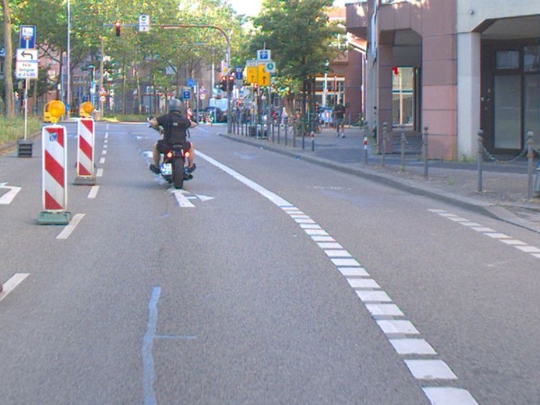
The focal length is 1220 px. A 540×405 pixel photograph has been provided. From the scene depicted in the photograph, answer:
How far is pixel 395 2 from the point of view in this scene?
3325 cm

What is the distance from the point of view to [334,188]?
956 inches

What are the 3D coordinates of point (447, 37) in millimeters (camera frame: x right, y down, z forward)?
(4567, -4033, 31231)

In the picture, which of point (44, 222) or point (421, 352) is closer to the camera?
point (421, 352)

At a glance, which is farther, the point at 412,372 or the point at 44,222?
the point at 44,222

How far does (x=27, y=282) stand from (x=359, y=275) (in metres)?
3.02

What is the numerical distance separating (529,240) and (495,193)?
6268 millimetres

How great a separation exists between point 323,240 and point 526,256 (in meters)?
2.40

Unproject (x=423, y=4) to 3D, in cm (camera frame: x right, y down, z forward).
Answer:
(406, -497, 3207)

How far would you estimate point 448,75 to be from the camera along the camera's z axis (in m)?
31.3

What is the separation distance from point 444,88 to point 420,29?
1.79 m

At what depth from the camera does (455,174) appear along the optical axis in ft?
87.2

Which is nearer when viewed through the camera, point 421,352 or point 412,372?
point 412,372

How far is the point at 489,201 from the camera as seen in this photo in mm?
19653

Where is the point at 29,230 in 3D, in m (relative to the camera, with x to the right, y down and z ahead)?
(-2.95, 0.33, 14.94)

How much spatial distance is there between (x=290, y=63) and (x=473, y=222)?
143 feet

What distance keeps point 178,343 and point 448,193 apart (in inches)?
550

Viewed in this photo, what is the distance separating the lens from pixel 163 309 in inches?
369

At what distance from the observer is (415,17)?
3242cm

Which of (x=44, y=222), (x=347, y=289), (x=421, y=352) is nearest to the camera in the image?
(x=421, y=352)

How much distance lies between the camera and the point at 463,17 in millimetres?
30839

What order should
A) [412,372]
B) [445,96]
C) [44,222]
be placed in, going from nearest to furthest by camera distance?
[412,372] → [44,222] → [445,96]

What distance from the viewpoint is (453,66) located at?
3107cm
